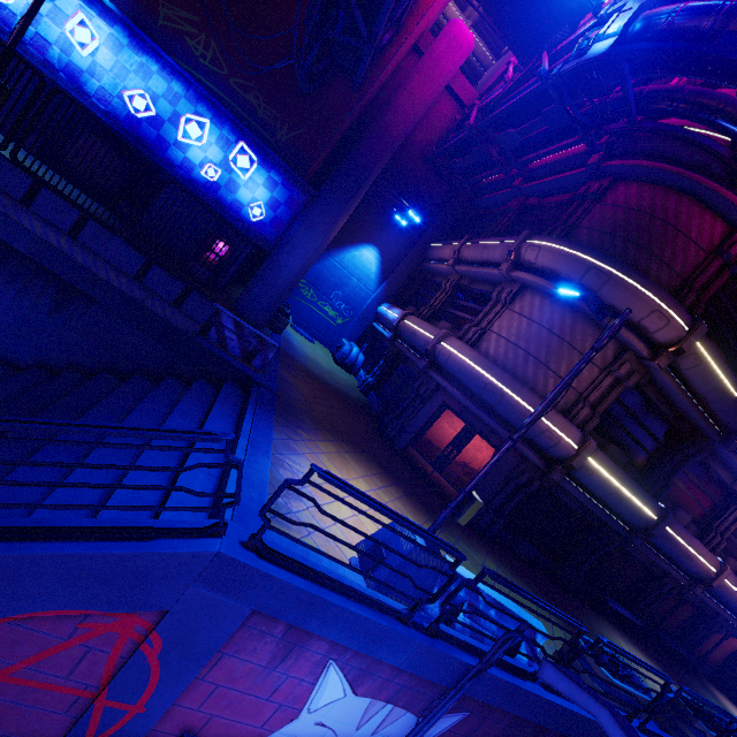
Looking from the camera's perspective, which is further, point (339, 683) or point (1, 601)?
point (339, 683)

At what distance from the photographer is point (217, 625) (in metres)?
4.20

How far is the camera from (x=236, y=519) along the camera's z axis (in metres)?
4.93

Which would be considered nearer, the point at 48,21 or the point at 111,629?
the point at 111,629

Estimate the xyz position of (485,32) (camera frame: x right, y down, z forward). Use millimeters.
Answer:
(10755, -30886, 33906)

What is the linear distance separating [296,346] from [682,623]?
22.8 meters

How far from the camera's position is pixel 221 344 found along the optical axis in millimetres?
10188

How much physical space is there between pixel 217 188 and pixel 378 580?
14561 mm

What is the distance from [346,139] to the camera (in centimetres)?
2022

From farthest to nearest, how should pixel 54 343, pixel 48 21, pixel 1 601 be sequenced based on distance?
pixel 48 21, pixel 54 343, pixel 1 601

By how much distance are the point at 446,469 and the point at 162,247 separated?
46.3 ft

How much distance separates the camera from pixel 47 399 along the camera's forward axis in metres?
7.57

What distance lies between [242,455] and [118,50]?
14775mm

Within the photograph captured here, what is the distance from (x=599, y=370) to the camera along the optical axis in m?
12.0

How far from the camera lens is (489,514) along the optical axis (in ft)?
40.5

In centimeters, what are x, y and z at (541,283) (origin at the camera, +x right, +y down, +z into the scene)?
(576, -281, 1225)

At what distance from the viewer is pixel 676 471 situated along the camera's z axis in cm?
1383

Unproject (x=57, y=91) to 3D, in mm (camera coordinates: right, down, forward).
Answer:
(-6360, -5654, 7523)

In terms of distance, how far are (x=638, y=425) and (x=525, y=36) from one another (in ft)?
48.5

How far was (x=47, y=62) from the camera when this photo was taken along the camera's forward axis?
473 inches

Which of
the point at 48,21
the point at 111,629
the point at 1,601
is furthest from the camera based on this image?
the point at 48,21

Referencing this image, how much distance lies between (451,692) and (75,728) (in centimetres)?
449
